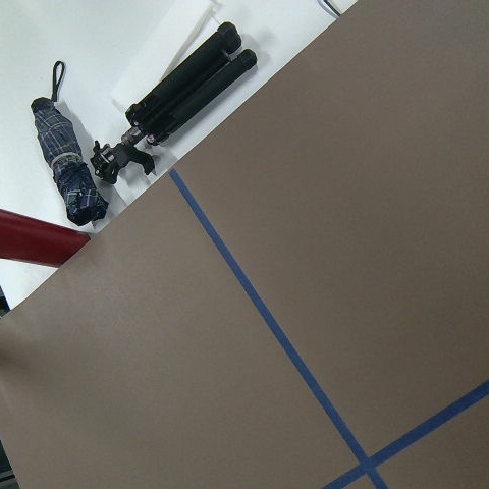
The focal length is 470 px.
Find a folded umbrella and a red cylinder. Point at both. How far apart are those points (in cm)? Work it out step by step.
Folded umbrella: pixel (73, 168), depth: about 73.6 cm
Red cylinder: pixel (3, 234), depth: about 60.4 cm
Offset across the image: about 11.5 cm
Depth offset = 73.6 - 60.4 = 13.2 cm
Straight-line distance = sqrt(offset across the image^2 + depth offset^2) = sqrt(11.5^2 + 13.2^2) = 17.5 cm
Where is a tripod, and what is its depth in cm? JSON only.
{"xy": [181, 97], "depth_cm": 69.1}
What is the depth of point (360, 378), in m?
0.474
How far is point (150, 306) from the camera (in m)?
0.582
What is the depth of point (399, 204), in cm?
48.7
